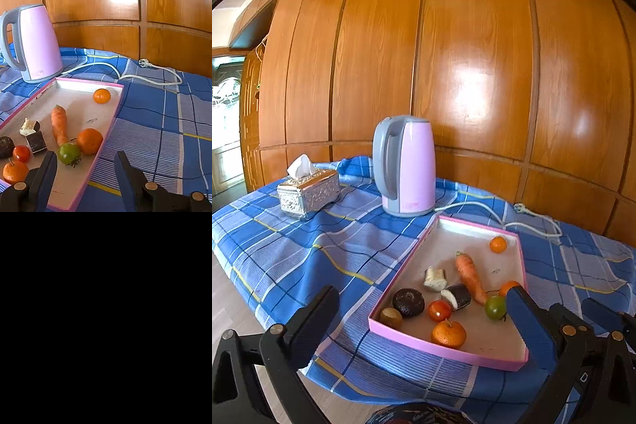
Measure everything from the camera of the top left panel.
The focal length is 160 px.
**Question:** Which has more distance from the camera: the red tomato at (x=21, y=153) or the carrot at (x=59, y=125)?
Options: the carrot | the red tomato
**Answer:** the carrot

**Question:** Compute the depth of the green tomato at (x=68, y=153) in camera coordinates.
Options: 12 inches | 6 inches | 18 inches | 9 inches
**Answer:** 9 inches

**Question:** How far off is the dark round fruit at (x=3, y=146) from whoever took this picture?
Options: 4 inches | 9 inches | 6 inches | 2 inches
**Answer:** 9 inches

